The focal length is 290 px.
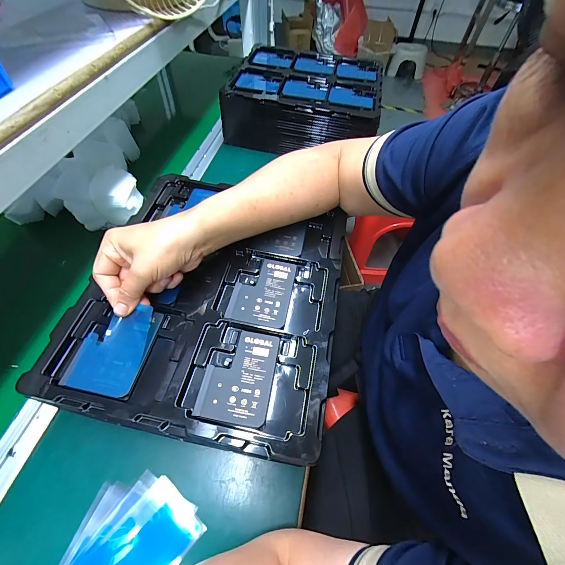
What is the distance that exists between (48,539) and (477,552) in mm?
374

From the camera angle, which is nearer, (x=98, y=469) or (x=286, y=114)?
(x=98, y=469)

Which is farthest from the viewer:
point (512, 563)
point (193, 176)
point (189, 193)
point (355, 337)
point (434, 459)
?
point (193, 176)

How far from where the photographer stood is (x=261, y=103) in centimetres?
56.2

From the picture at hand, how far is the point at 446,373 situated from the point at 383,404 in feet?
0.474

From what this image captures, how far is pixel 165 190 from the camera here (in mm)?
414

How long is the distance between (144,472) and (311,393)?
20.8 cm

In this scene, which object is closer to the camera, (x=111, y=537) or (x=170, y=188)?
(x=111, y=537)

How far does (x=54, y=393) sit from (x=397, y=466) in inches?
13.09

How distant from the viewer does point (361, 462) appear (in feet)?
1.489

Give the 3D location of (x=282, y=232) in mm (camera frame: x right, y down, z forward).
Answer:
(0, -66, 378)

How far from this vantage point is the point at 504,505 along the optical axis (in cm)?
17.3

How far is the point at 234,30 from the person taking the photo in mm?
814

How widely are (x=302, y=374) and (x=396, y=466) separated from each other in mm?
133

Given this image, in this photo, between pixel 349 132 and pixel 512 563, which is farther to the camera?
pixel 349 132

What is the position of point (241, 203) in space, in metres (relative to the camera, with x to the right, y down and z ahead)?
(-0.045, -0.086, 0.309)

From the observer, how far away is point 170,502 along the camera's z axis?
0.975 feet

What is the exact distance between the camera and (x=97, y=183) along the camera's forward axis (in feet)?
1.472

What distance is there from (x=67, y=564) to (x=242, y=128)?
0.695 m

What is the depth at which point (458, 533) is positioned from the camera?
0.612 feet

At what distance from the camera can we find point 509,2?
1741 mm

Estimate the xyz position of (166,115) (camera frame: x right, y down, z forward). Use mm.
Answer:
(-421, -608, 1039)

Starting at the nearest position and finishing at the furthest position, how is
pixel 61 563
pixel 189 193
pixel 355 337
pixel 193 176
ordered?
pixel 61 563 → pixel 189 193 → pixel 355 337 → pixel 193 176
